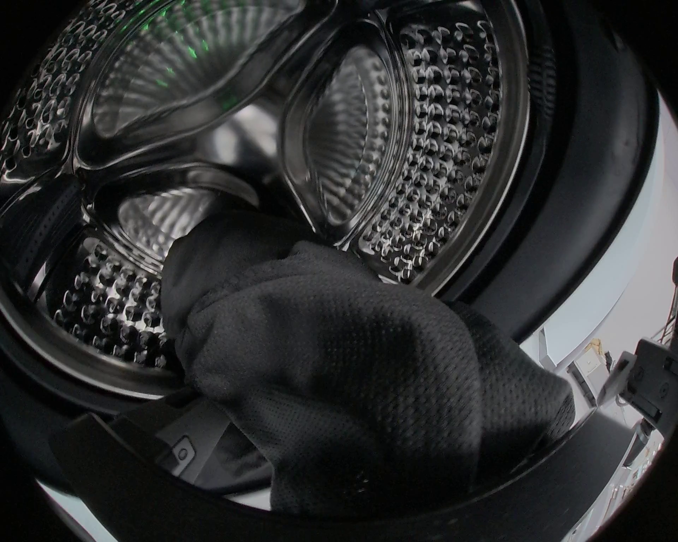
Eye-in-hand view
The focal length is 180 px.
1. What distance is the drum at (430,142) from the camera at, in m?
That's 0.228 meters.
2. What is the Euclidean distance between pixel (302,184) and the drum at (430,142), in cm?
Close to 20.7 centimeters.
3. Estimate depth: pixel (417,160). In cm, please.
It's about 26.3 centimeters away.
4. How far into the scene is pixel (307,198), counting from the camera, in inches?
Roughly 9.9 inches from the viewpoint.
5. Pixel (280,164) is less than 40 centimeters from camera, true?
yep
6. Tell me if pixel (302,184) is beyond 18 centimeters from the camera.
yep
